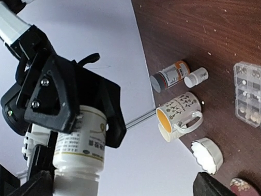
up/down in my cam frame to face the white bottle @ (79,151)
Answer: up
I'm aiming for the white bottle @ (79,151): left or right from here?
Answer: left
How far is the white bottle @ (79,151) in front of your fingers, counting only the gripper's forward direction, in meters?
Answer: 0.011 metres
